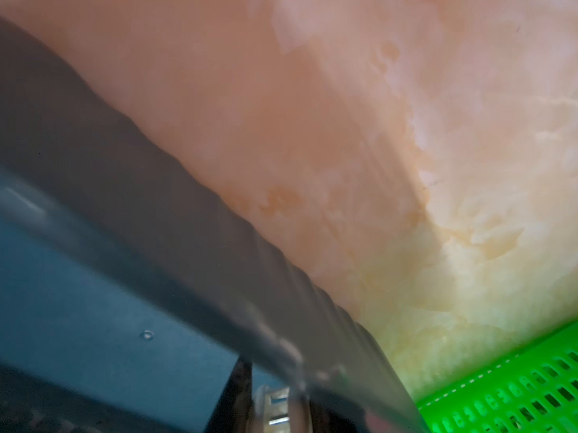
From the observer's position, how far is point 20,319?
0.339 feet

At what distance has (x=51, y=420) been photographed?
0.410 feet

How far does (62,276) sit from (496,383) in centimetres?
24.1

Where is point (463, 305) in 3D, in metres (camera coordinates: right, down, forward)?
(0.096, 0.046, 0.151)

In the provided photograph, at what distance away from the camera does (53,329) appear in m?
0.11

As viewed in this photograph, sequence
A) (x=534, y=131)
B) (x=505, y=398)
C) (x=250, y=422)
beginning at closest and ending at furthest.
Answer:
(x=250, y=422)
(x=534, y=131)
(x=505, y=398)

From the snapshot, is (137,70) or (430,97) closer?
(137,70)

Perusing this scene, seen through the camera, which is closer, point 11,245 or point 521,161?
point 11,245

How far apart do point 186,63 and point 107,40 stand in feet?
0.07

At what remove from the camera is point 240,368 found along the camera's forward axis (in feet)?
0.24

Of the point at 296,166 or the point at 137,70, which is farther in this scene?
the point at 296,166

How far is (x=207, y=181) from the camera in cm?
9.3

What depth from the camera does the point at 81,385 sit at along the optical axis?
12.3cm

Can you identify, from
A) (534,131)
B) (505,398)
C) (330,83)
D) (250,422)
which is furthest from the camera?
(505,398)

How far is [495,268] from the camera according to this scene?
5.59 inches

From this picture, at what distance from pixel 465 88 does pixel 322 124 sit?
0.05m

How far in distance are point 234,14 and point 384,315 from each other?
0.14 meters

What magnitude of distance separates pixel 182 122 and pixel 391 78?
0.229 feet

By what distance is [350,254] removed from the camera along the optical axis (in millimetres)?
120

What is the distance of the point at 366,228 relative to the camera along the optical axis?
4.55 inches

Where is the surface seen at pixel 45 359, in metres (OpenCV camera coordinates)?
(-0.108, 0.059, 0.114)

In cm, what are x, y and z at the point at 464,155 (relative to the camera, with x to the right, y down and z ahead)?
(6.9, -2.3, 10.8)

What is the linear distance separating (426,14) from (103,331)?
16.4 cm
